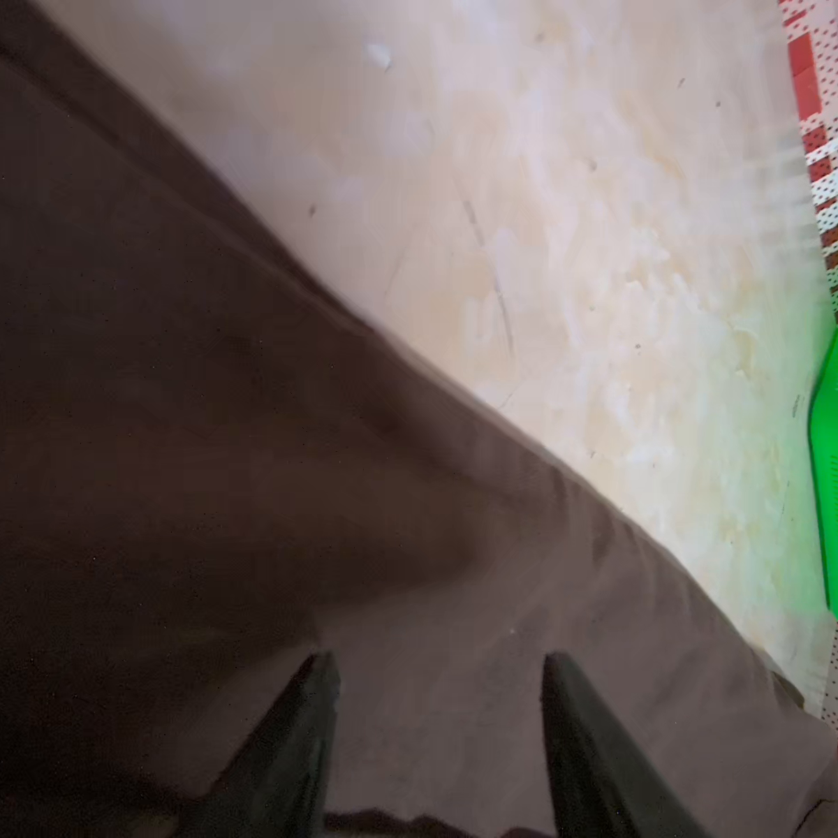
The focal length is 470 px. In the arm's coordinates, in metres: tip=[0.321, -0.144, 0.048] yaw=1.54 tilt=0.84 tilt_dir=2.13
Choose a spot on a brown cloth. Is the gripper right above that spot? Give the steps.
Brown cloth: at (115, 478)
Where the gripper would land: (348, 622)
Error right in the picture ≈ -0.049 m
Error up in the picture ≈ 0.041 m
Picture right, in the arm's axes = (cos(yaw), sin(yaw)) = (cos(1.54), sin(1.54)) = (0.031, 1.000)
Picture up, in the arm's axes = (-sin(yaw), cos(yaw)) = (-1.000, 0.031)
Move = error right · picture right + error up · picture up = -0.049 · (0.031, 1.000) + 0.041 · (-1.000, 0.031) = (-0.043, -0.048) m
New position = tip + move = (0.321, -0.144) + (-0.043, -0.048) = (0.278, -0.192) m
Length of the move = √((-0.043)² + (-0.048)²) = 0.064 m
Lined up (within 0.02 m)? 0.064 ≥ 0.02, so no
